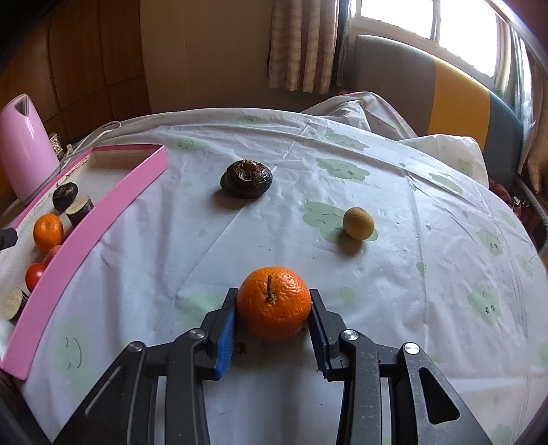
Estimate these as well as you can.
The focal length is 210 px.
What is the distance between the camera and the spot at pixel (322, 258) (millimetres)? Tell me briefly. It's about 151 mm away.
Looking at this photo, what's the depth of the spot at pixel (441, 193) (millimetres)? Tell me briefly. 221 mm from the camera.
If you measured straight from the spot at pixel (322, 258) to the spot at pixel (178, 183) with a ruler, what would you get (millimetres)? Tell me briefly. It's about 168 mm.
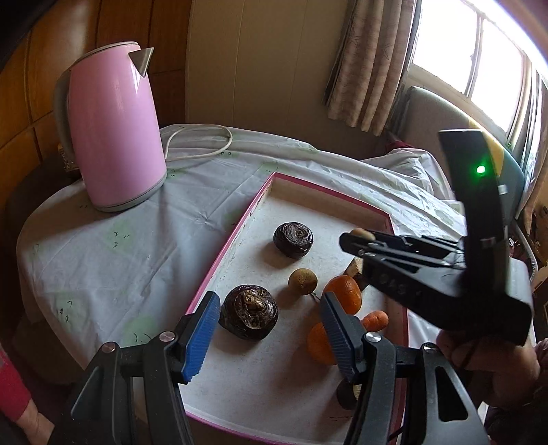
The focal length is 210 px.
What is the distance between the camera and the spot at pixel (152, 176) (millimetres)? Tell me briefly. It's about 265 mm away.
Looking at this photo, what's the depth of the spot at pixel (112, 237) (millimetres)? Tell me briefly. 217 mm from the camera.
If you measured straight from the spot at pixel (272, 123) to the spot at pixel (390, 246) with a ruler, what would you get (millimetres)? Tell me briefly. It's about 1325 mm.
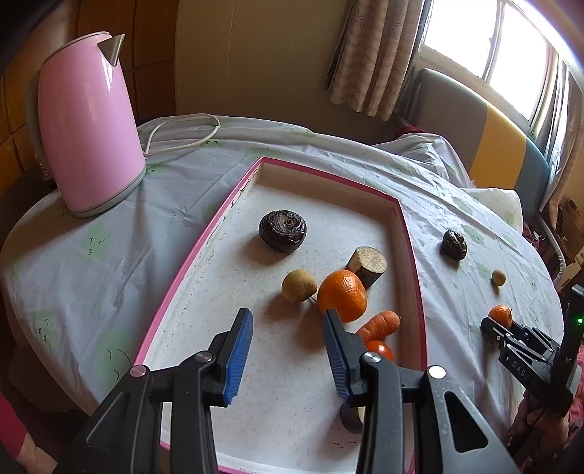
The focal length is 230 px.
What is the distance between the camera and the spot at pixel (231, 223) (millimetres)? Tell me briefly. It's about 220 mm away.
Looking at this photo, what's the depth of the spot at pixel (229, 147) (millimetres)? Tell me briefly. 331 mm from the camera.
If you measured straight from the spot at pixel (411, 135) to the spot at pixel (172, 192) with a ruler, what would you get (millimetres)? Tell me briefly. It's about 802 mm.
